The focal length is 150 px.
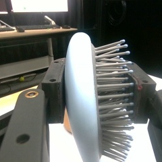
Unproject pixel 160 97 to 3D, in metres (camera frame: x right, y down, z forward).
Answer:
(0.041, 0.009, 0.074)

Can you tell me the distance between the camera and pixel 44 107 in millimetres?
69

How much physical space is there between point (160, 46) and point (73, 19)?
1239 mm

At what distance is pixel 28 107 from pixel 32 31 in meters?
1.35

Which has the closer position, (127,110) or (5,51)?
(127,110)

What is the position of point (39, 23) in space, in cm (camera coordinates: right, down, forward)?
(-49.2, -68.6, 175.5)

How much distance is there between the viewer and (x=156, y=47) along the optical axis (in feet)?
3.98

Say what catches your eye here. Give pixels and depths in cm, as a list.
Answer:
- bristles [112,81]: 10.2 cm

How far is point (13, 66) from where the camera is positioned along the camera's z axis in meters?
1.68

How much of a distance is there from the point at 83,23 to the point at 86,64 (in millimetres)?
1579

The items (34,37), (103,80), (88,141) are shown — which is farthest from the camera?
(34,37)

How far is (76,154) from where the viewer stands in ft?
0.90

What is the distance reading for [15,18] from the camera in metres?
1.57

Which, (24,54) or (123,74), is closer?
(123,74)

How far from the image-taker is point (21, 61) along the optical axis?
1734 millimetres

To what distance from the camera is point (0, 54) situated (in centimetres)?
164.1

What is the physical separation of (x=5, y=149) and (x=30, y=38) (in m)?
1.19

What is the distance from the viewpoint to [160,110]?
2.74 inches
